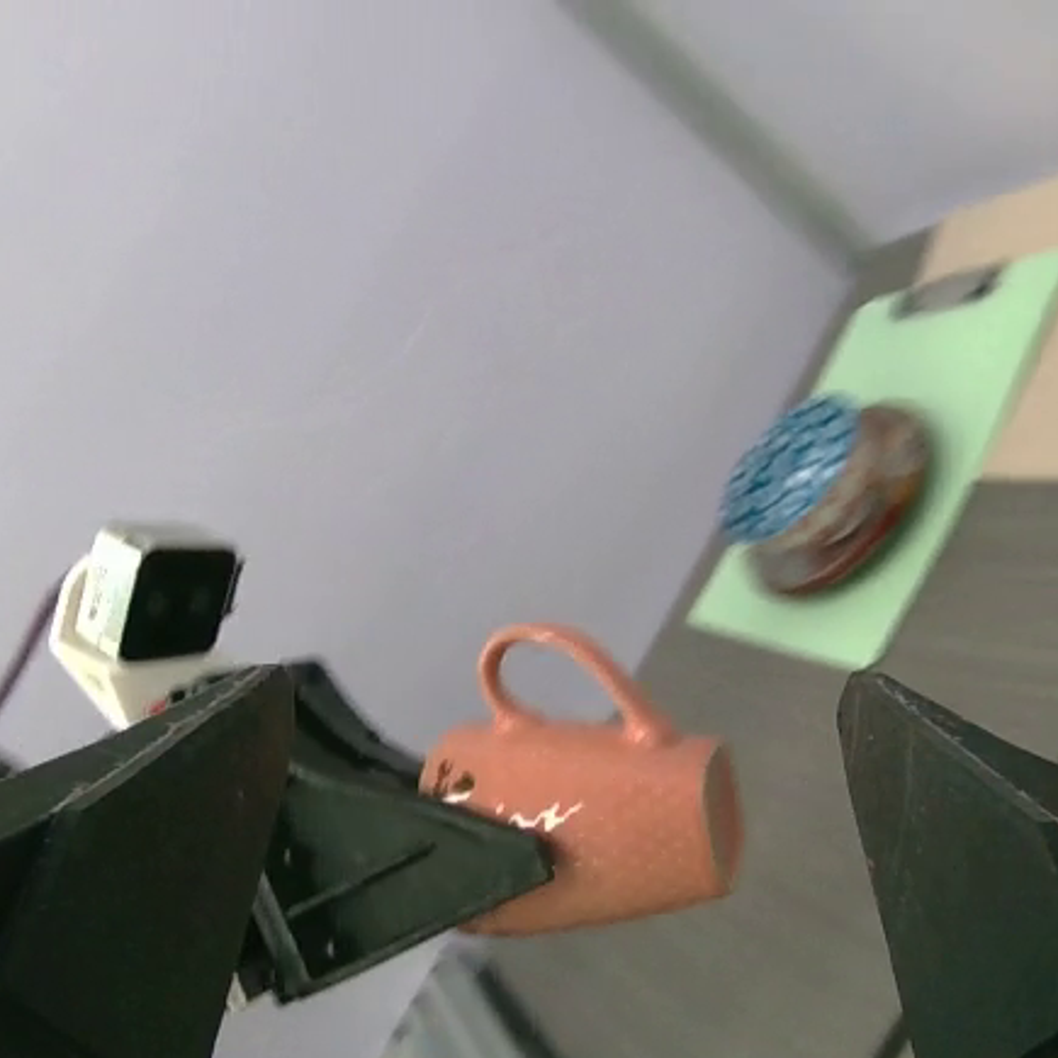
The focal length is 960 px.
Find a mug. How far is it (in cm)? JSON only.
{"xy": [631, 801], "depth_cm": 26.3}
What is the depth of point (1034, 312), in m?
0.600
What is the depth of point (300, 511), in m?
0.716
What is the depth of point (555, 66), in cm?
76.7
